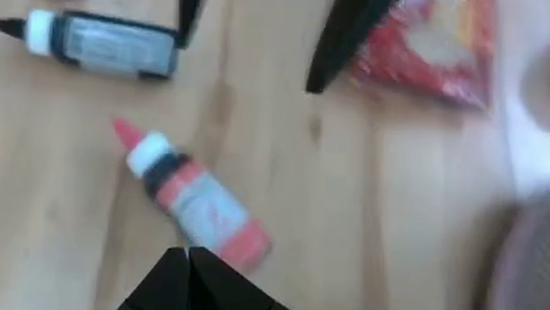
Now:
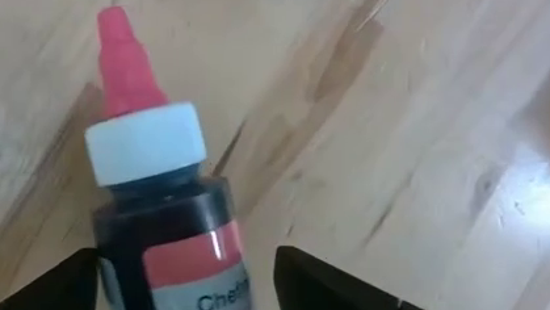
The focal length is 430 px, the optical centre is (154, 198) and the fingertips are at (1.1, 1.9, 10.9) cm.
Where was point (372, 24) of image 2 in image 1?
[228, 87]
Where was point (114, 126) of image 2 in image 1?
[138, 150]
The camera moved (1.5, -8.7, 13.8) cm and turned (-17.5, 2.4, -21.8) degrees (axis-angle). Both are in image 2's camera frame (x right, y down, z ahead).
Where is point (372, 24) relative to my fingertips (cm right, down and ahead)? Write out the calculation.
In image 1: (228, 87)
Lens distortion: small
With the camera's turn undone = (228, 87) rotated by (17.5, -2.4, 21.8) degrees = (285, -26)
Shift in x = 285 - 372 = -87 px
Pixels from centre = 285 - 154 = 131 px
Depth = (focal length × move right - pixels from centre × move ahead) / shift = (430 × 1.5 - 131 × 13.8) / (-87) = (645 - 1807.8) / (-87) = -1162.8 / (-87) = 13.4 cm
Right of the camera = (x - centre x) × depth / focal length = (372 - 154) × 13.4 / 430 = 6.8 cm
Down from the camera = (y - centre y) × depth / focal length = (24 - 198) × 13.4 / 430 = -5.4 cm
From the fingertips = (right, down, depth) - fingertips = (6.8, -5.4, 13.4) - (1.1, 1.9, 10.9) = (5.7, -7.3, 2.5) cm
Between the fingers? no
